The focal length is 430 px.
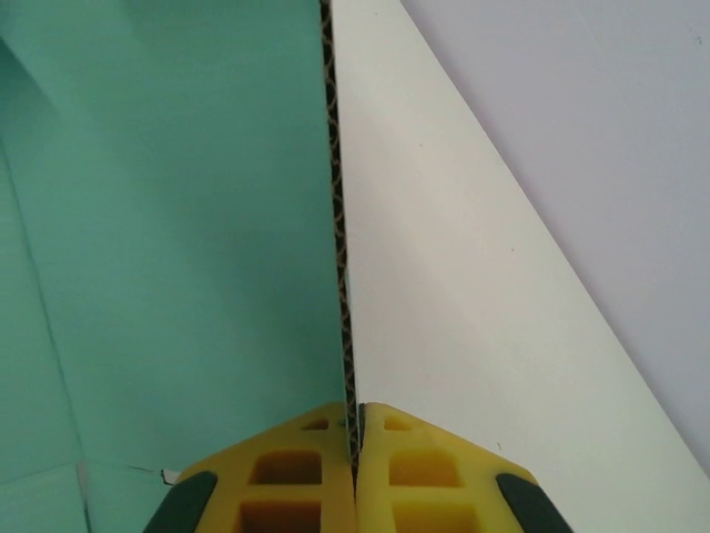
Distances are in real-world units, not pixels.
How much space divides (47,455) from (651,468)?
512 mm

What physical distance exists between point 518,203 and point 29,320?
1.355 ft

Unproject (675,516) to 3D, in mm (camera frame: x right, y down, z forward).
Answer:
(313, 247, 424)

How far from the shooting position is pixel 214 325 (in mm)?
108

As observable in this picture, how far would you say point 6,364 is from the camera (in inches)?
4.43

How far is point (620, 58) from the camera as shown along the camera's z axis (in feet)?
1.154

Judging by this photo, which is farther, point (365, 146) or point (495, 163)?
point (495, 163)

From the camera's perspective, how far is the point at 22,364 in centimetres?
11.4

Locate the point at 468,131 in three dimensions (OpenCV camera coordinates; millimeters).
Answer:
(108, -131, 420)

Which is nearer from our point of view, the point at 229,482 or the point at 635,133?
the point at 229,482

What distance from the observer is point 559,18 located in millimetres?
363

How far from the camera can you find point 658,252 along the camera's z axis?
414 millimetres

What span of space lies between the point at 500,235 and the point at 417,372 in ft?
0.577

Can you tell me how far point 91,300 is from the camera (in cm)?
11.6

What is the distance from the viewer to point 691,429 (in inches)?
19.23

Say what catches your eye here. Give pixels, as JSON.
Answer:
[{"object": "paper box", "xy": [168, 222]}]

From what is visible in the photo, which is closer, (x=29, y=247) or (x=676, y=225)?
(x=29, y=247)
